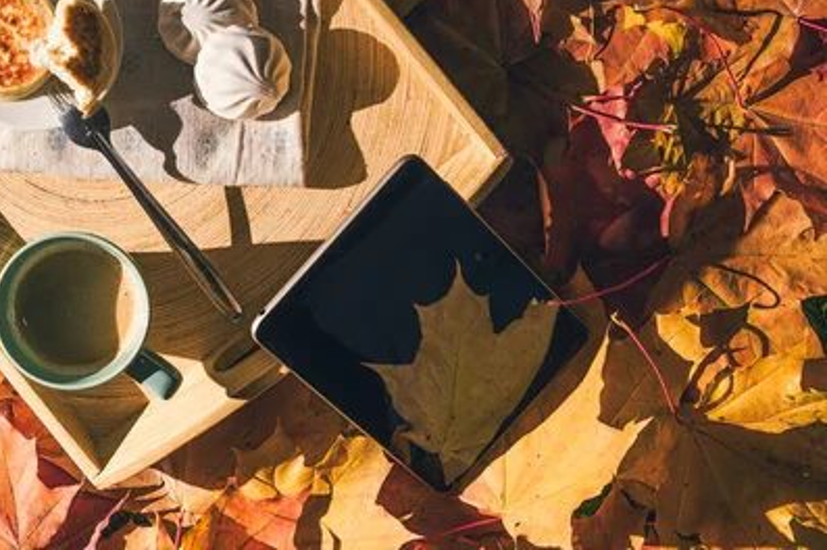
3D distance between the wooden tray at (223, 223) and the teal ceramic mug at (78, 315): 10 cm
distance camera to point (238, 92): 85 cm
the teal ceramic mug at (78, 315) range from camera: 90 cm
sensor-to-wooden tray at (223, 223) distance: 91 cm
lens-to-black tablet at (419, 328) distance: 86 cm
point (463, 396) depth (from camera): 87 cm
depth at point (759, 351): 90 cm
